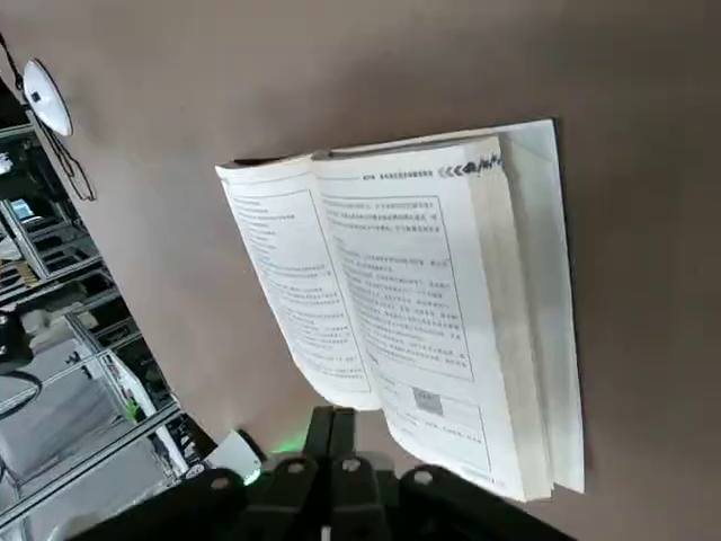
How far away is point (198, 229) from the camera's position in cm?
58.3

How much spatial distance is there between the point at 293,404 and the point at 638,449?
0.470 meters

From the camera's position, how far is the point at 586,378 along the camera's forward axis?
0.812 ft

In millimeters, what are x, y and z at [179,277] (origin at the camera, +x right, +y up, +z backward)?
(-318, -9, -760)

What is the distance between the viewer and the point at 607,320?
222mm

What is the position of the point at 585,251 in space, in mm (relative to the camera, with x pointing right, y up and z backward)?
(110, 10, -214)

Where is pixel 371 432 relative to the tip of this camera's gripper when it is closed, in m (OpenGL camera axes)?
(0.019, -0.123, -0.328)

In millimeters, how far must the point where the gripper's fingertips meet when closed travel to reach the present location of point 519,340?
127

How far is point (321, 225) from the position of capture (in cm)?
32.6

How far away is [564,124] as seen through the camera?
0.636ft

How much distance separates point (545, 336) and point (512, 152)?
104 mm

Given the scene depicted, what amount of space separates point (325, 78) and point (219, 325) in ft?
1.710

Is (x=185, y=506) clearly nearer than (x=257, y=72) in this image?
Yes

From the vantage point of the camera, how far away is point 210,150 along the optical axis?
45.6 centimetres

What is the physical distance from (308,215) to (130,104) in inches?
15.32

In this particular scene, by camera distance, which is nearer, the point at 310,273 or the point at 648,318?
the point at 648,318

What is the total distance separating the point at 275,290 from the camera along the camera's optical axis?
15.95 inches

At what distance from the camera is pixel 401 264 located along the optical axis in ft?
0.849

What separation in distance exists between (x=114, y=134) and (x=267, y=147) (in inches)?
16.80

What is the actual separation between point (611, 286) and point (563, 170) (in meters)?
0.062

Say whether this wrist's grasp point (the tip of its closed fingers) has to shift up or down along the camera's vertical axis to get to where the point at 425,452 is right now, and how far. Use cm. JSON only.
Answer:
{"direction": "down", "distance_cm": 8.2}

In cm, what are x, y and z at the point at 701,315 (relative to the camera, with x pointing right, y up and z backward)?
(14.9, -1.9, -19.0)

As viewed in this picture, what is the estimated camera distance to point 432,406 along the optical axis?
0.986 ft

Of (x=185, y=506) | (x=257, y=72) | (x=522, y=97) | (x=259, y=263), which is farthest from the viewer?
(x=259, y=263)

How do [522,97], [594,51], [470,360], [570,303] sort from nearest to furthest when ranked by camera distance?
[594,51], [522,97], [570,303], [470,360]

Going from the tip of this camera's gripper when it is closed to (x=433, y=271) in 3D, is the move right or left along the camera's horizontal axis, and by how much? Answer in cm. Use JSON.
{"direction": "right", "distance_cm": 4.8}

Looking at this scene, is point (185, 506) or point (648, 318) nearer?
point (185, 506)
